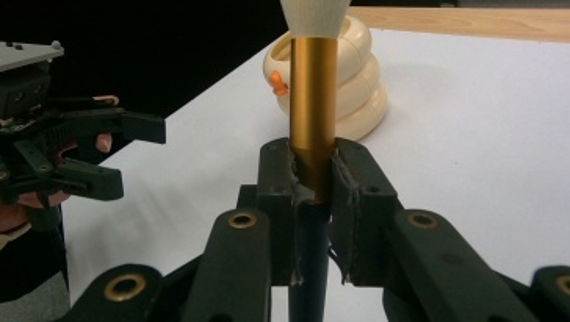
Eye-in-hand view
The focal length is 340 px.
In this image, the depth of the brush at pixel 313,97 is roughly 9 cm.
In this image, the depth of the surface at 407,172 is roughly 28 cm.
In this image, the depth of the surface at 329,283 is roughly 24 cm.
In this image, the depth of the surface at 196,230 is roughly 33 cm.
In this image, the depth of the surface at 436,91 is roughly 34 cm.
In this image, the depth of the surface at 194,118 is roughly 51 cm.
